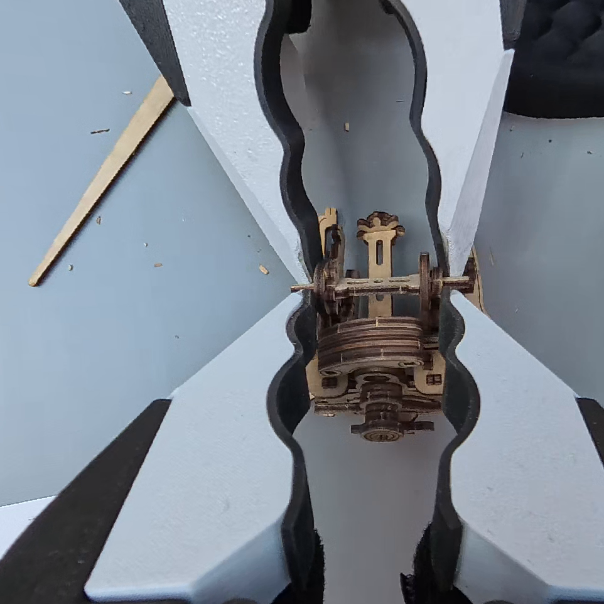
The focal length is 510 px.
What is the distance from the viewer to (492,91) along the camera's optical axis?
4.64 inches

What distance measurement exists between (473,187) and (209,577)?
0.109 m

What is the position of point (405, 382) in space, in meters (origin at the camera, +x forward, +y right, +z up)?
(0.144, 0.031, -0.024)

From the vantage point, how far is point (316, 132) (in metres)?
0.204

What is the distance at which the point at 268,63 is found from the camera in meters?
0.132

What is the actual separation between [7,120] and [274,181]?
0.116m

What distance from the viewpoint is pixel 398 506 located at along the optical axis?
0.198m

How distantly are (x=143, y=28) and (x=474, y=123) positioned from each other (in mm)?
80

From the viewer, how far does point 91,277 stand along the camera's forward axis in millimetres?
198

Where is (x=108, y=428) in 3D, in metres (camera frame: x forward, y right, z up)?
(0.196, -0.069, -0.047)

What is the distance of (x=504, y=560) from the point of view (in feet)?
0.197

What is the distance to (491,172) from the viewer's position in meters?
0.206

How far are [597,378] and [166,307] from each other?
181mm

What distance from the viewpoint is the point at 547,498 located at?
67 mm

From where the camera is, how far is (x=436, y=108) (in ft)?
0.400

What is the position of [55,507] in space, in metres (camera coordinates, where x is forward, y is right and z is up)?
(0.078, -0.035, -0.030)
